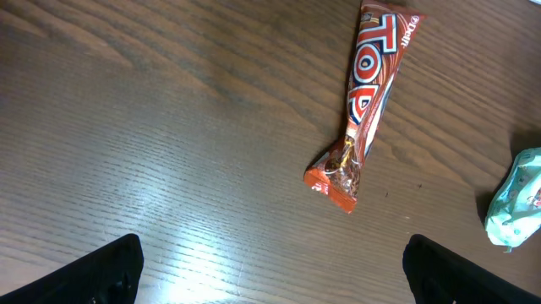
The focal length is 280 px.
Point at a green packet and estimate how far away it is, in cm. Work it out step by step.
Location: (513, 216)
Edges: (513, 165), (513, 247)
Size in the image = 247 − 165 = 82 px
Real size ≈ 8.9 cm
Depth = focal length × real size ÷ size in the image = 280 × 8.9 ÷ 82 = 30.4 cm
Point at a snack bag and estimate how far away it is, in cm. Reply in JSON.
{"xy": [390, 22], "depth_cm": 21.4}
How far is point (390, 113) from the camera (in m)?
0.261
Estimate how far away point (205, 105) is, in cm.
23.0
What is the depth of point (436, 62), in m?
0.259
